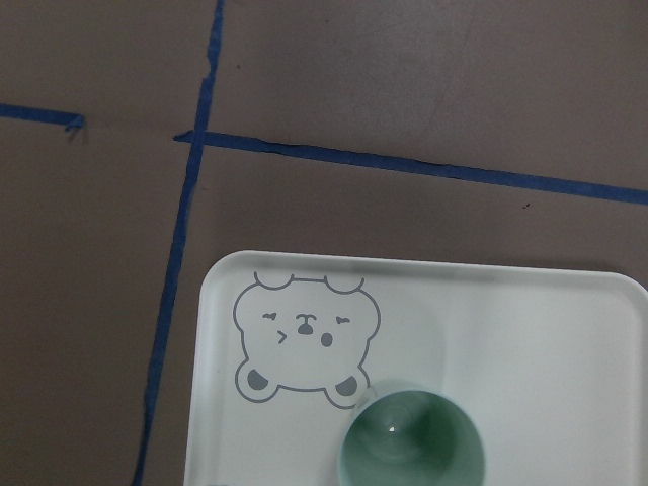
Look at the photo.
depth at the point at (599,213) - 13 inches
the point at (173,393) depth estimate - 13 inches
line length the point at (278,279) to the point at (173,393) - 4 inches
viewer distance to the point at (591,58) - 13 inches
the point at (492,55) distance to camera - 14 inches
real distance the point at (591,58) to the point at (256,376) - 13 inches
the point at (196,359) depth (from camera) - 12 inches
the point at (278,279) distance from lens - 13 inches
